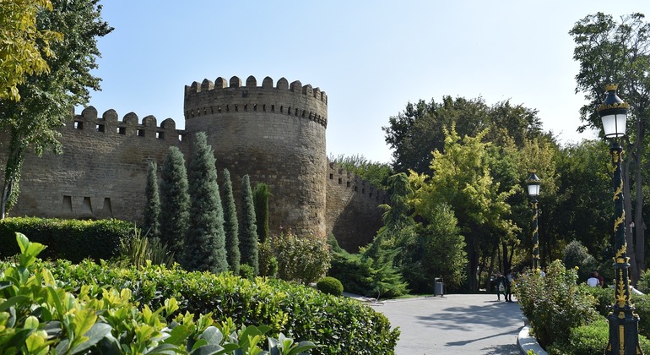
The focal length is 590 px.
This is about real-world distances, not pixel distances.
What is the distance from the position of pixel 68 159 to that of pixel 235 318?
18.7 m

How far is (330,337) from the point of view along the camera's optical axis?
23.0 ft

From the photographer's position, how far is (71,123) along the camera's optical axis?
75.5ft

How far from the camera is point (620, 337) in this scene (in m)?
7.77

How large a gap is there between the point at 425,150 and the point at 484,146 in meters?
5.47

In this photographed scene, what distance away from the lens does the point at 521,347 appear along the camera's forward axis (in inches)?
438

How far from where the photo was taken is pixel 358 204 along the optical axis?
33062mm

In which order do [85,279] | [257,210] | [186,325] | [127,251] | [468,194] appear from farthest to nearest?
[468,194] > [257,210] > [127,251] > [85,279] > [186,325]

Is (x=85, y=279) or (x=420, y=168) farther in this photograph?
(x=420, y=168)

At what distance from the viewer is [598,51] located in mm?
27156

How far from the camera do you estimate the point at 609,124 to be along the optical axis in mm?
8211

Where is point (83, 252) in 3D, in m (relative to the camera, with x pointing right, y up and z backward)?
(-6.74, -2.08, -16.38)

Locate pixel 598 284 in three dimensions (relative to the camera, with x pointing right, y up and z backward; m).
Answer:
(9.87, -3.85, -21.17)

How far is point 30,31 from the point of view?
35.3ft

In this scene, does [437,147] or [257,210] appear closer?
[257,210]

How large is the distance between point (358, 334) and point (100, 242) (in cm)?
1097

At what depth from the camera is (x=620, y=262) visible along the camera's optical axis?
26.6ft

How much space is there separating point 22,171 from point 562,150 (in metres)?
32.4

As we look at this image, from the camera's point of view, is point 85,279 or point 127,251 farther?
point 127,251

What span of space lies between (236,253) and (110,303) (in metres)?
16.2

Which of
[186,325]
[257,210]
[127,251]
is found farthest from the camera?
[257,210]

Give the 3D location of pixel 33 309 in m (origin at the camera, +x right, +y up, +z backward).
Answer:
(-1.22, -0.55, -2.46)

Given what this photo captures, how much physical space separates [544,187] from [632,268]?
7.42 metres
